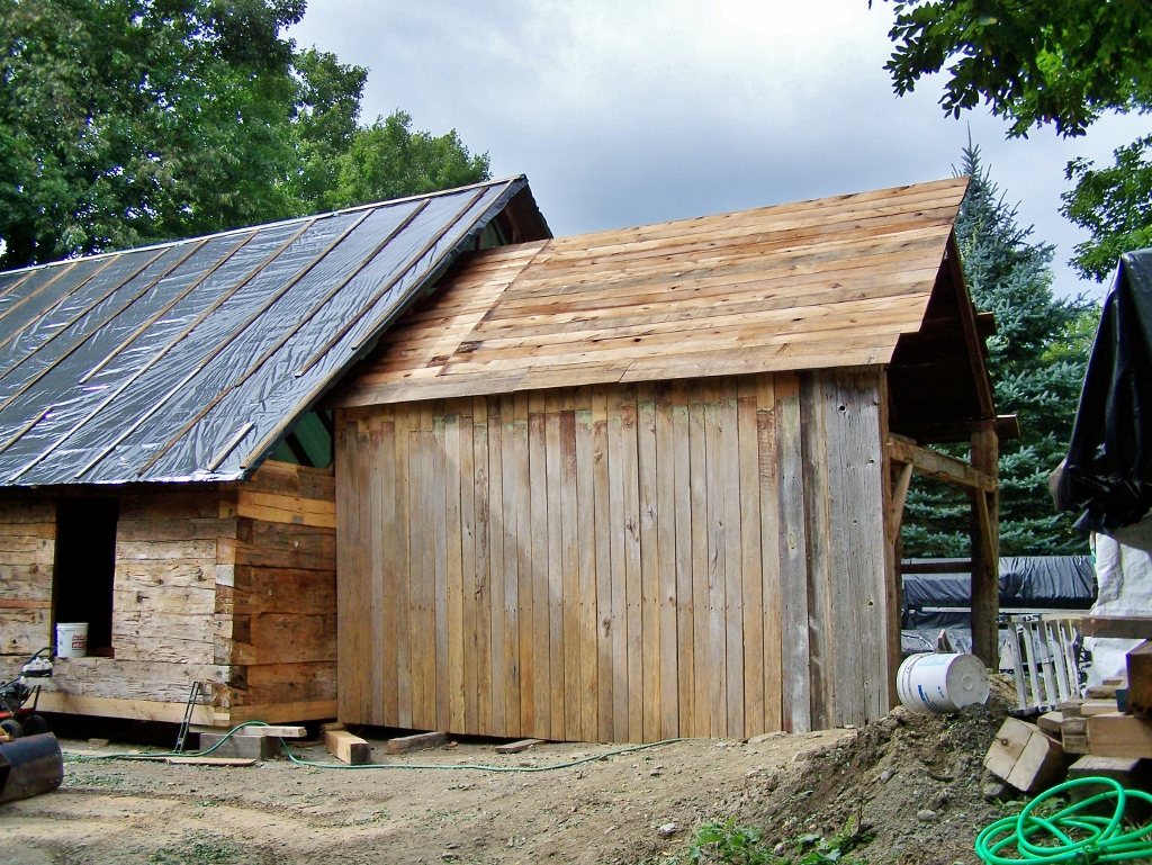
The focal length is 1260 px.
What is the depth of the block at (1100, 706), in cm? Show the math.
Edge pixels: (1081, 708), (1117, 705)
Actual size ≈ 15.0 cm
Size in the image = √((1117 − 1081)² + (708 − 705)²) = 36 px
Depth = focal length × actual size / size in the image = 1260 × 15.0 / 36 = 525.0 cm
